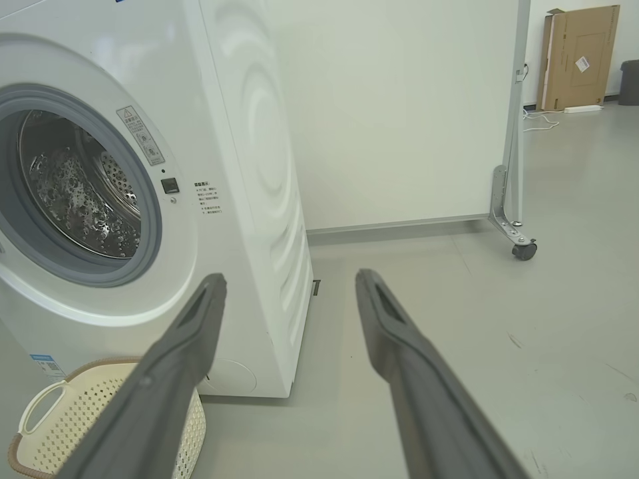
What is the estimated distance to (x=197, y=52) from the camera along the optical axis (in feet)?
1.159

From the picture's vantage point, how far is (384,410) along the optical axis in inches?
23.89

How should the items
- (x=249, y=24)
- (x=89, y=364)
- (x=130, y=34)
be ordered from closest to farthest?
(x=130, y=34), (x=249, y=24), (x=89, y=364)

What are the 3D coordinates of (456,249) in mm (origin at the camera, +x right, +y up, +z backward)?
(422, -30, -1059)

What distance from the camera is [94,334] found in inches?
23.24

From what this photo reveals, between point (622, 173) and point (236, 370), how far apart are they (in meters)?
1.630

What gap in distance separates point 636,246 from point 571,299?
1.073ft

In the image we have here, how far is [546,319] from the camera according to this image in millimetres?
752

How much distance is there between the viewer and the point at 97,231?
1.956 ft

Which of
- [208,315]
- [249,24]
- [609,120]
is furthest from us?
[609,120]

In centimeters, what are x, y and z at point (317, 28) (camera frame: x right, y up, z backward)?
(-0.4, 55.6, -86.4)

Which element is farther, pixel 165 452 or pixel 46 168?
pixel 46 168

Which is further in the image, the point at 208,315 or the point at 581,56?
the point at 581,56

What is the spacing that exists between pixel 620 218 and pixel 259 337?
117.5 cm

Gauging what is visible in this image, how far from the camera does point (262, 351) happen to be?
560mm

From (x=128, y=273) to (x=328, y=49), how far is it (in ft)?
2.473

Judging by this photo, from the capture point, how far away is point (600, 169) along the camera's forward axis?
4.671 feet

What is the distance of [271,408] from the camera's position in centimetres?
63.4

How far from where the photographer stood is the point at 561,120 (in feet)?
7.289

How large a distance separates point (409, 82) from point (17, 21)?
84.8 cm

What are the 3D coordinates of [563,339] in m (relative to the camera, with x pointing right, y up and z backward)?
(0.490, -0.202, -0.697)

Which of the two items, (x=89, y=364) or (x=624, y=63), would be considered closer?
(x=89, y=364)

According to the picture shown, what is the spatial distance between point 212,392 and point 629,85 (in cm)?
340.0
